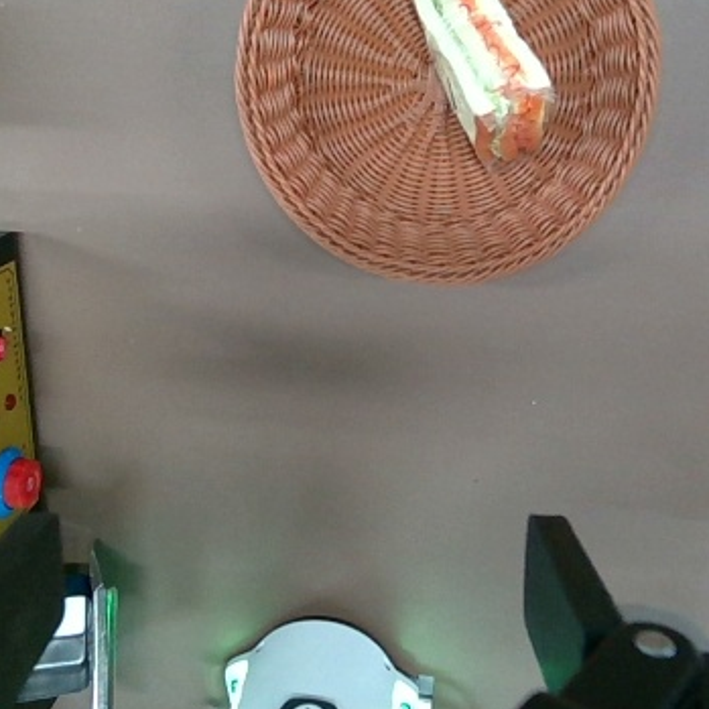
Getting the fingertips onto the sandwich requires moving 0.092 meters right, 0.131 meters up and 0.350 meters forward.
